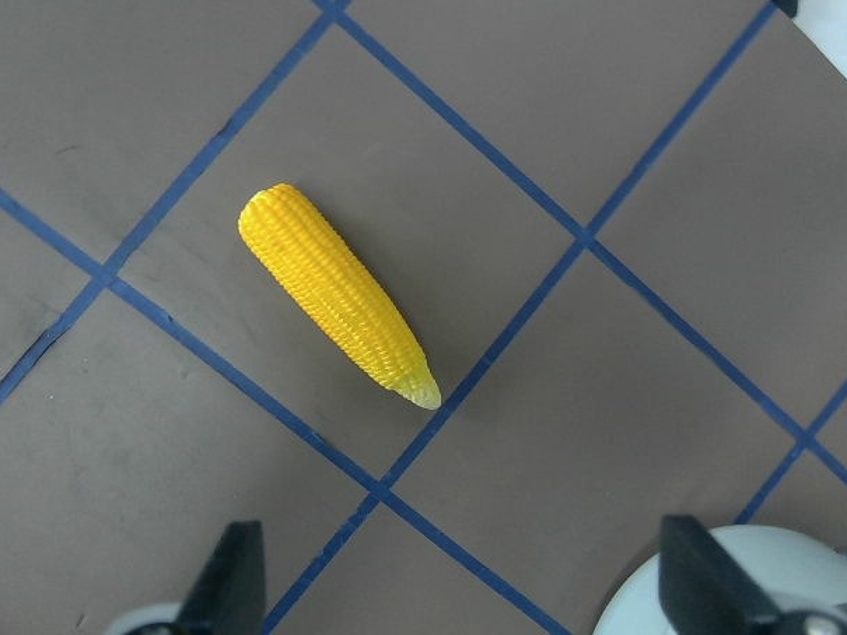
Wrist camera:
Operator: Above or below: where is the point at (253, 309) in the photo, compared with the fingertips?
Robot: The point at (253, 309) appears above the fingertips in the photo.
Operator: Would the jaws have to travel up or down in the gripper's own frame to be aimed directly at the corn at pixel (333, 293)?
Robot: It's up.
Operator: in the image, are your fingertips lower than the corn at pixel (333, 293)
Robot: Yes.
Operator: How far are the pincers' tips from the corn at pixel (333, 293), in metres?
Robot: About 0.263 m straight-line.
